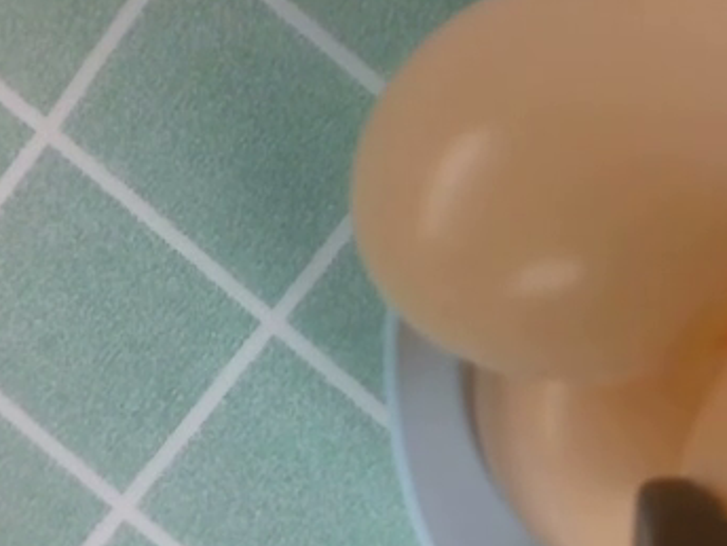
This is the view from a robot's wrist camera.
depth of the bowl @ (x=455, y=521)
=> 0.160 m
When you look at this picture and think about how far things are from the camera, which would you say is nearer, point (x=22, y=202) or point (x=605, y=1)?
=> point (x=605, y=1)
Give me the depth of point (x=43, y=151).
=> 0.213 m
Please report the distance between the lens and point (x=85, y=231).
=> 0.212 m
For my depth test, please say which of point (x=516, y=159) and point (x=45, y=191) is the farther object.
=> point (x=45, y=191)
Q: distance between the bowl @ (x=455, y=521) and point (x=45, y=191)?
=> 0.094 m
